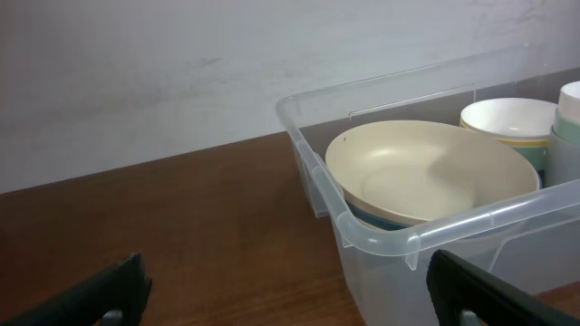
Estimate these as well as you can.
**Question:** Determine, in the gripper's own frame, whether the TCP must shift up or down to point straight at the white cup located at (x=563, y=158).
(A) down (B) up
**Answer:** A

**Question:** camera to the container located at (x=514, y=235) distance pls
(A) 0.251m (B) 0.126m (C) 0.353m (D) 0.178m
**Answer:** D

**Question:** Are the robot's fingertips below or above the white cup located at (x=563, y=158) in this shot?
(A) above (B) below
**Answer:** B

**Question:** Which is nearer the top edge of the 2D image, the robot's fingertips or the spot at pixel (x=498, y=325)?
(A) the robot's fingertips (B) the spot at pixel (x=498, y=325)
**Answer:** A

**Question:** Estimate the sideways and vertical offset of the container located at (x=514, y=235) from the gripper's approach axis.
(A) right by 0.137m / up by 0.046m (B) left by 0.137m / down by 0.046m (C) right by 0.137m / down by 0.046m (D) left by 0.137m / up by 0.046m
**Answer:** C

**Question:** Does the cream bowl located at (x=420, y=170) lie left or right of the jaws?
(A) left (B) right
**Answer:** B

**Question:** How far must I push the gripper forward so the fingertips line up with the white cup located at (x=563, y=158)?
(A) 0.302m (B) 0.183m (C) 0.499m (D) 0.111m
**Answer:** B

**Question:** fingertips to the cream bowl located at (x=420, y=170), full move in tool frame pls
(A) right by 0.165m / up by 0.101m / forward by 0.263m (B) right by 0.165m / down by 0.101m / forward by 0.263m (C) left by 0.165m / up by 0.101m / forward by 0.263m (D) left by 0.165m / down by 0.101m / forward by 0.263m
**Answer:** B

